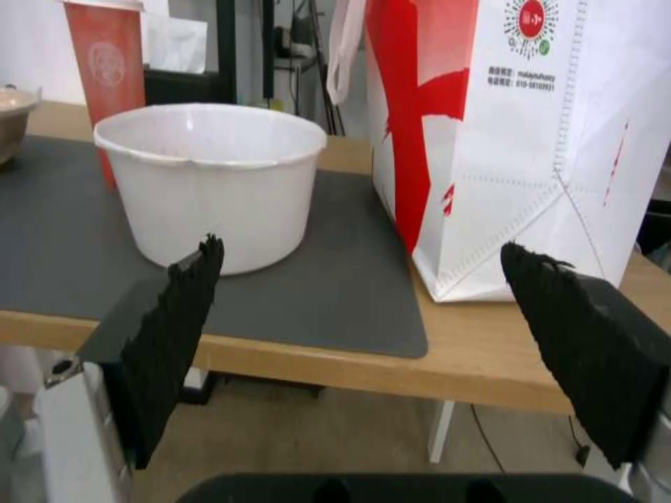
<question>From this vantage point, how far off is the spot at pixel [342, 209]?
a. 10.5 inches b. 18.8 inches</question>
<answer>b. 18.8 inches</answer>
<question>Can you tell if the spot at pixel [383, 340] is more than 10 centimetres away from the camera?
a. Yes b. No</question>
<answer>a. Yes</answer>
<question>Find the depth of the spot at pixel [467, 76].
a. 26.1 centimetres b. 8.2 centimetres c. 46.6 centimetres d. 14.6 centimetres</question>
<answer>a. 26.1 centimetres</answer>
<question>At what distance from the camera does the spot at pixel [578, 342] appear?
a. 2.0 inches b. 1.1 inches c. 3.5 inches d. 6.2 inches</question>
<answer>c. 3.5 inches</answer>
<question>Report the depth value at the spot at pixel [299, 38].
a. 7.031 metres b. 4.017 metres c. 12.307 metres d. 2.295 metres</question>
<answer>d. 2.295 metres</answer>
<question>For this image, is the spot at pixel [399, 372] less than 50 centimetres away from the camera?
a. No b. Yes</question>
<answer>b. Yes</answer>
